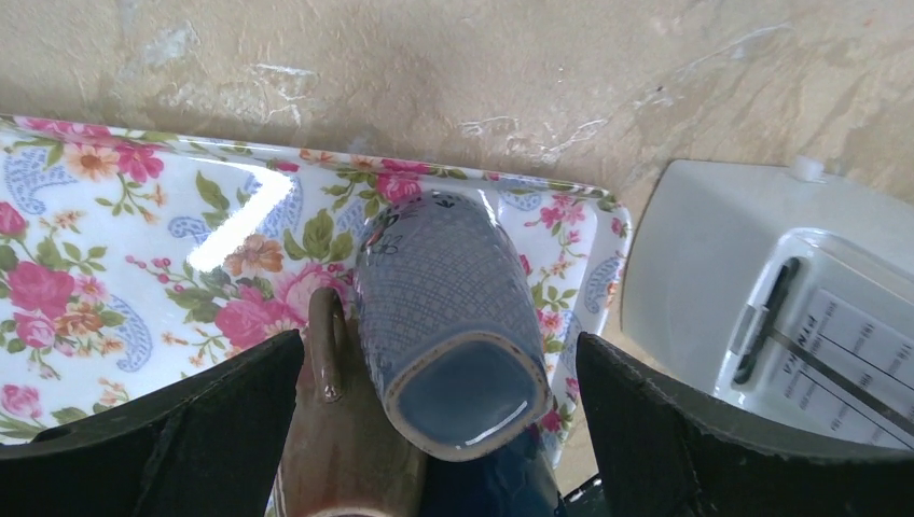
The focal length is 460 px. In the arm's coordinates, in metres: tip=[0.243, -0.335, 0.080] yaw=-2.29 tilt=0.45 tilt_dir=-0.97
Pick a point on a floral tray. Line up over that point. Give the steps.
Floral tray: pixel (176, 236)
Where the gripper would land: (439, 338)
Error right in the picture ≈ -0.102 m
Error up in the picture ≈ 0.016 m
Picture right, in the arm's axes = (cos(yaw), sin(yaw)) = (cos(-2.29), sin(-2.29)) = (-0.659, -0.752)
Picture up, in the arm's axes = (-sin(yaw), cos(yaw)) = (0.752, -0.659)
Move = error right × picture right + error up × picture up = -0.102 × (-0.659, -0.752) + 0.016 × (0.752, -0.659) = (0.079, 0.066) m
Goal = tip + move = (0.243, -0.335) + (0.079, 0.066) = (0.322, -0.269) m
Length of the move = √(0.079² + 0.066²) = 0.103 m
Already lined up (within 0.02 m)? 0.103 ≥ 0.02, so no
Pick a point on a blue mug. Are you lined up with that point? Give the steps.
Blue mug: pixel (499, 485)
Where the gripper would land: (439, 338)
Error right in the picture ≈ 0.024 m
Error up in the picture ≈ -0.077 m
Picture right, in the arm's axes = (cos(yaw), sin(yaw)) = (cos(-2.29), sin(-2.29)) = (-0.659, -0.752)
Picture up, in the arm's axes = (-sin(yaw), cos(yaw)) = (0.752, -0.659)
Move = error right × picture right + error up × picture up = 0.024 × (-0.659, -0.752) + (-0.077) × (0.752, -0.659) = (-0.074, 0.033) m
Goal = tip + move = (0.243, -0.335) + (-0.074, 0.033) = (0.169, -0.302) m
Length of the move = √((-0.074)² + 0.033²) = 0.081 m
Lined up (within 0.02 m)? 0.081 ≥ 0.02, so no
